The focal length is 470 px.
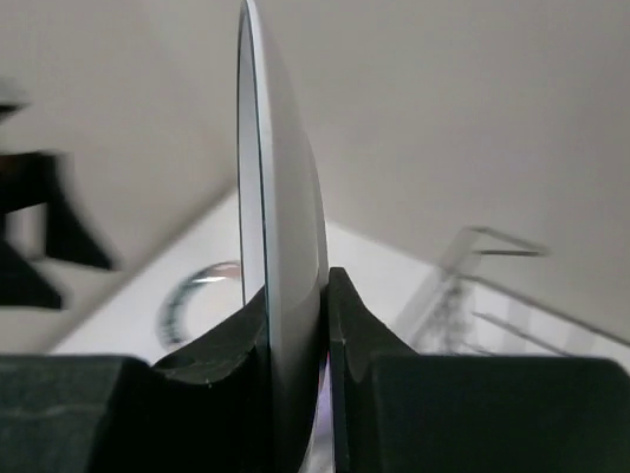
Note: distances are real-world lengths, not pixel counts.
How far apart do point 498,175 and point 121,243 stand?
64.7 centimetres

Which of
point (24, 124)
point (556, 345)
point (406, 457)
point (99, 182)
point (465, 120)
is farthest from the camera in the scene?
point (99, 182)

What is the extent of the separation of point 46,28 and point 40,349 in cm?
51.0

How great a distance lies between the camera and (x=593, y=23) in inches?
13.46

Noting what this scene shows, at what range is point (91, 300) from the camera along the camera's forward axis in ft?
2.714

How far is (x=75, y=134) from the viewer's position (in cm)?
71.7

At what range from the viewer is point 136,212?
84.1 cm

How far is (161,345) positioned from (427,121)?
52.2 centimetres

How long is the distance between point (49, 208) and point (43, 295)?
117 mm

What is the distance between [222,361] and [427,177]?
0.552 meters

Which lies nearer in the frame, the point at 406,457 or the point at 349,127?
the point at 406,457

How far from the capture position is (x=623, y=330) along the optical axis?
54.1 cm

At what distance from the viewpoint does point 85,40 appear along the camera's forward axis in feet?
2.231

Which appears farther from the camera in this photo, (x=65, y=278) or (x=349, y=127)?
(x=65, y=278)

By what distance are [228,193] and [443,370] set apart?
957 millimetres

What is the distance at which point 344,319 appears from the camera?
3.84 inches

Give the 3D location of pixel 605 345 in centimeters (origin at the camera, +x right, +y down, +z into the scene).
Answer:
(35.6, 13.4, 55.7)

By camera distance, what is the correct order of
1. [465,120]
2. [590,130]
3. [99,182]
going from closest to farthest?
[590,130]
[465,120]
[99,182]

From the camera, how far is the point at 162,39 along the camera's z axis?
30.03 inches

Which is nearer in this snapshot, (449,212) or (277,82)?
(277,82)

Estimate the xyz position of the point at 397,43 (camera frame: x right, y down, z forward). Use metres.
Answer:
(0.088, -0.207, 0.484)

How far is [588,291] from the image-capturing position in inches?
21.15

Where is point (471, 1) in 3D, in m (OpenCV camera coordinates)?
(0.139, -0.209, 0.397)
